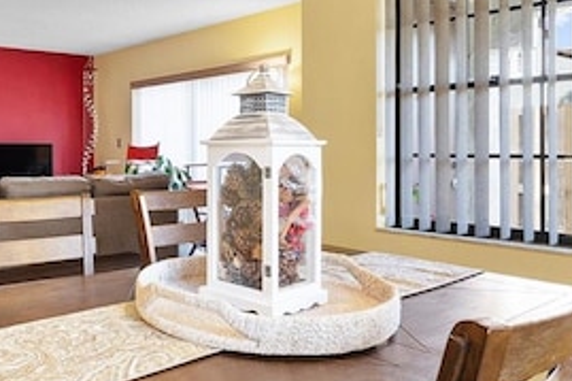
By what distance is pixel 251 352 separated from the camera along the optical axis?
1.05 meters

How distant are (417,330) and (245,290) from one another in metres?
0.37

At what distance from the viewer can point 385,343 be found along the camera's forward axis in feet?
3.97

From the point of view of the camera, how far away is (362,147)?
9.53 ft

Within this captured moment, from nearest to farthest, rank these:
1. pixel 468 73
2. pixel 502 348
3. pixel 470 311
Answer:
pixel 502 348 → pixel 470 311 → pixel 468 73

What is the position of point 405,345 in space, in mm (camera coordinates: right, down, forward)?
(204, 291, 1211)

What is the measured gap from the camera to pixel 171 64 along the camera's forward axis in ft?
20.1

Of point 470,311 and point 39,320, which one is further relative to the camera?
point 470,311

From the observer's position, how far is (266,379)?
38.0 inches

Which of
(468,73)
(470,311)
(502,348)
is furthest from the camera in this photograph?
(468,73)

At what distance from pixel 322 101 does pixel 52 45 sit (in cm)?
452

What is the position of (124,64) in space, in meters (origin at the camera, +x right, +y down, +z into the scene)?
(-2.02, -1.57, 6.69)

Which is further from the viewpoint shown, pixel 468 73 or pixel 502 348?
pixel 468 73

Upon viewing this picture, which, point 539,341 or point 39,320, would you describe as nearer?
point 539,341

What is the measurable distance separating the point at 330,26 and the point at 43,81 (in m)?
4.94

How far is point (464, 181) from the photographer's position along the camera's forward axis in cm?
264

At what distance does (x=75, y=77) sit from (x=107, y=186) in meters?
4.42

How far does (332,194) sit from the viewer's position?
301 centimetres

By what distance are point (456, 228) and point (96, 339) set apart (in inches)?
76.3

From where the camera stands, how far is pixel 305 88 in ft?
10.0

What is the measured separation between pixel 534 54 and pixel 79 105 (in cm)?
594

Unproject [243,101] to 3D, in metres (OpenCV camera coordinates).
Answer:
(-0.10, -0.19, 1.18)

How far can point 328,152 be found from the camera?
3.03m
